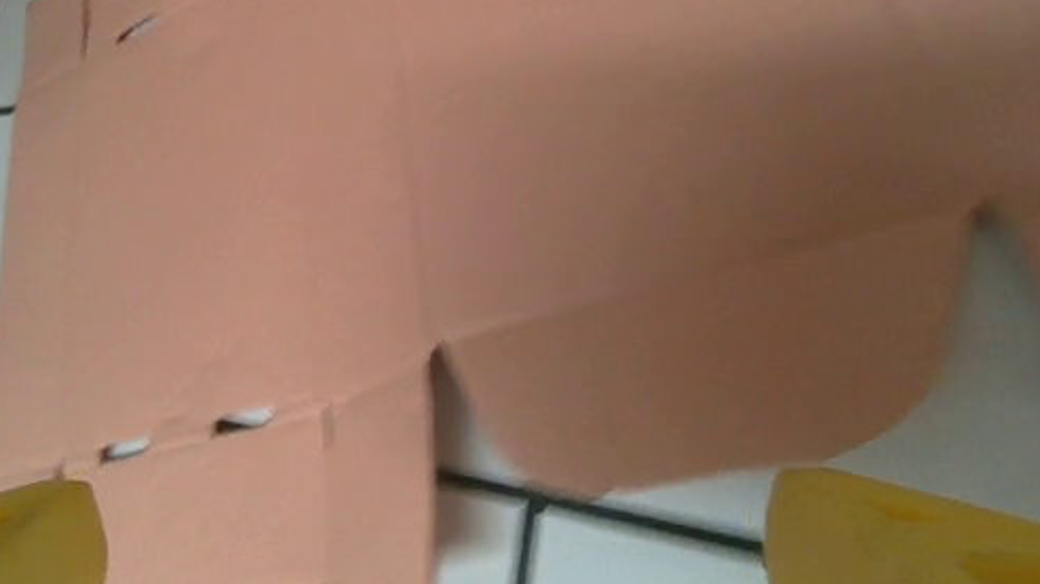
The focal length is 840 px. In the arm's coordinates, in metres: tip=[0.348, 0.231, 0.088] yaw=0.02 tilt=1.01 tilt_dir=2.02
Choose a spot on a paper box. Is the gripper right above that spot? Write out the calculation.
Paper box: pixel (621, 93)
Where the gripper would land: (662, 540)
Offset right in the picture: about 0.005 m (measured in the arm's xy plane; from this camera angle, the point appears left of the landing spot)
Offset up in the picture: about 0.091 m
Picture right, in the arm's axes = (cos(yaw), sin(yaw)) = (cos(0.02), sin(0.02)) = (1.000, 0.020)
Picture up, in the arm's axes = (-sin(yaw), cos(yaw)) = (-0.020, 1.000)
Move = offset right * picture right + offset up * picture up = 0.005 * (1.000, 0.020) + 0.091 * (-0.020, 1.000) = (0.003, 0.091) m
New position = tip + move = (0.348, 0.231) + (0.003, 0.091) = (0.351, 0.322) m
Distance to move = sqrt(0.003^2 + 0.091^2) = 0.091 m
Lined up (within 0.02 m)? 0.091 >= 0.02, so no
